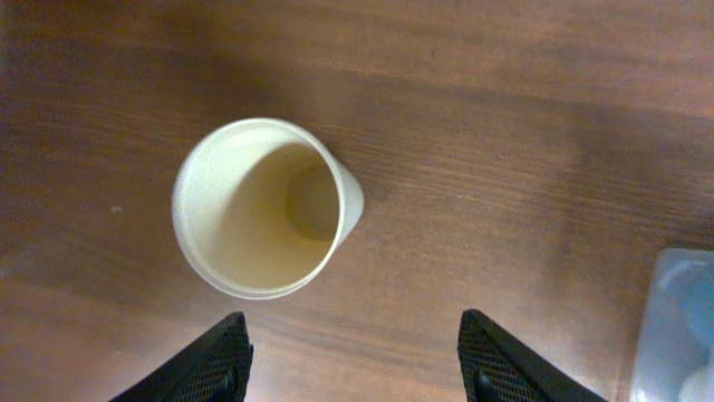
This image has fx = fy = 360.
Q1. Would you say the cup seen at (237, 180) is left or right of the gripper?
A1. left

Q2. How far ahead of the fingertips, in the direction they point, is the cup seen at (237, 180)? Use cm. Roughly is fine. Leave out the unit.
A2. 15

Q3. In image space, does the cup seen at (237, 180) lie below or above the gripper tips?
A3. above

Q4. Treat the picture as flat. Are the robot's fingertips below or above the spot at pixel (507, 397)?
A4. above

